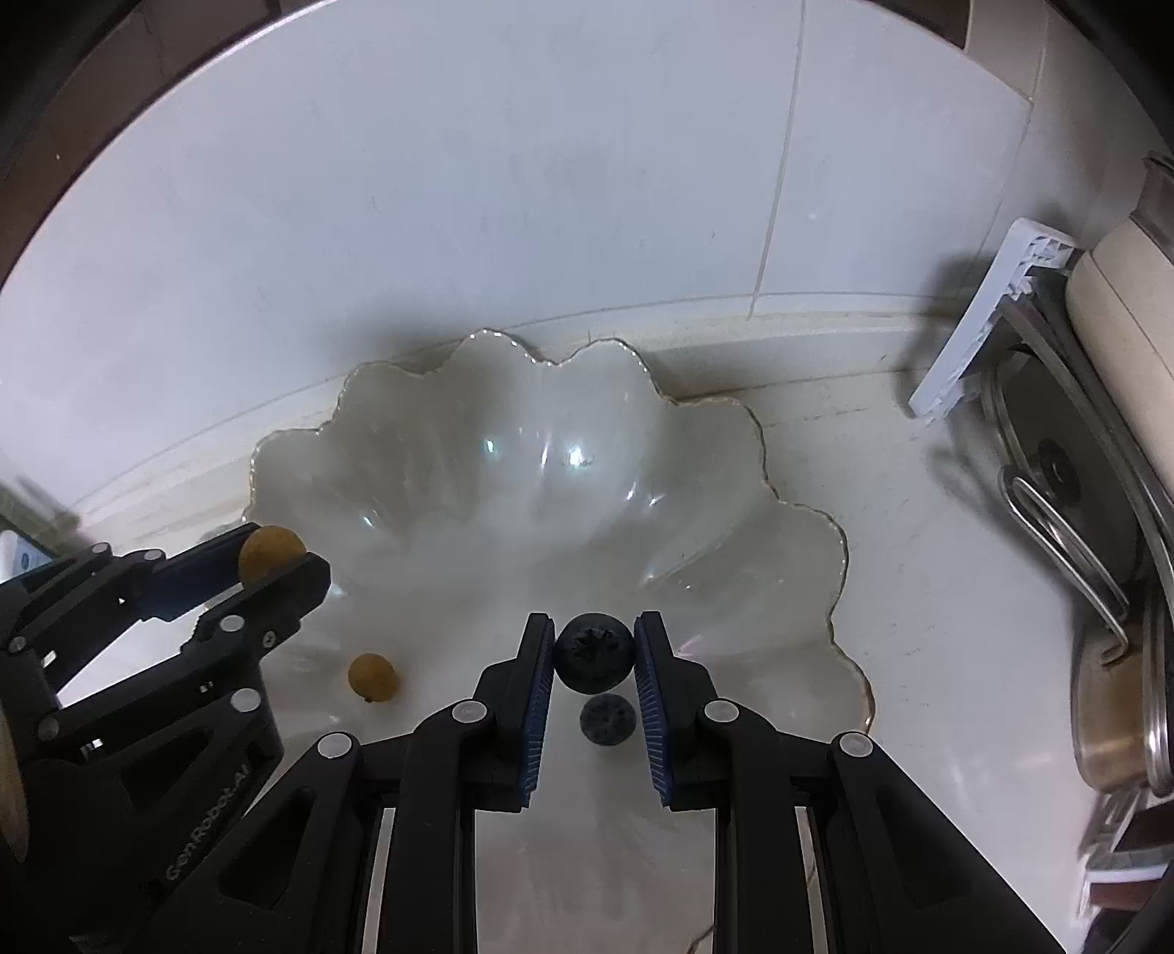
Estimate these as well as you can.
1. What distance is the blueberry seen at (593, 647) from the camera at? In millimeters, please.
110 mm
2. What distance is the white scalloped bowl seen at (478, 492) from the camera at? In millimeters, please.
225 mm
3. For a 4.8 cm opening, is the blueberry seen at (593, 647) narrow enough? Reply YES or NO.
YES
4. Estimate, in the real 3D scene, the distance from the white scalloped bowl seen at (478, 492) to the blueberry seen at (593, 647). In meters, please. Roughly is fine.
0.14 m
